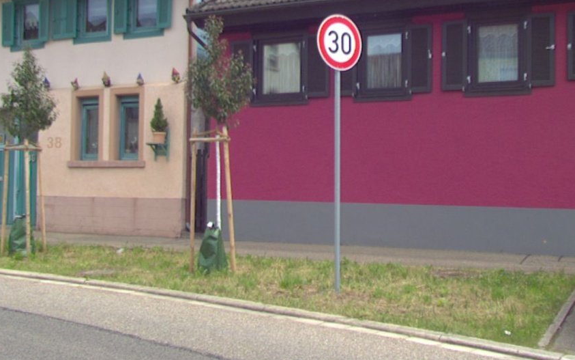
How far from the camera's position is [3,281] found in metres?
9.41

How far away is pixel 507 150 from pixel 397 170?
6.41 feet

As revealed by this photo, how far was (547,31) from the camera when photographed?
11.1m

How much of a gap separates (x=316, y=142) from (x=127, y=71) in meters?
5.05

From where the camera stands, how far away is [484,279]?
873 centimetres

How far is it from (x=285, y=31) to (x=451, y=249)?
5112mm

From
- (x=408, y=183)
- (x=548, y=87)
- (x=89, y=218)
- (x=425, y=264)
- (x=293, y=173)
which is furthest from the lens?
(x=89, y=218)

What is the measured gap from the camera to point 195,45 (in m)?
14.6

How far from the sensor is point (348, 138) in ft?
41.4

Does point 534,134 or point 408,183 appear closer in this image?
point 534,134

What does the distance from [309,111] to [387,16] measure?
2279 millimetres

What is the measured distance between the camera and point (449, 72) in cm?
1176

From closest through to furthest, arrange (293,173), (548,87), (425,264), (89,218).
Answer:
(425,264) < (548,87) < (293,173) < (89,218)

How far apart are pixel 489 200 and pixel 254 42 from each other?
215 inches

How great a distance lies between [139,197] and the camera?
14837 mm

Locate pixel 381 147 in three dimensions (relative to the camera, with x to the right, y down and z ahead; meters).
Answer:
(1.72, -0.57, 12.38)

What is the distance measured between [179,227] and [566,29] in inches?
328

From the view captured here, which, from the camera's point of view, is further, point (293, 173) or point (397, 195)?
point (293, 173)

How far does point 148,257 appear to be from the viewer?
36.8 feet

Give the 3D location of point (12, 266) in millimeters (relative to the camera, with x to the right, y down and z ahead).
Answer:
(-4112, 1252, 10334)

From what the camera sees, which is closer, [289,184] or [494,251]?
[494,251]

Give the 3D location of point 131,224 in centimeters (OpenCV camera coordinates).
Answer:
(-338, 94, 1491)

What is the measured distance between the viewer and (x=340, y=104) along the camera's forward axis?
12744 mm
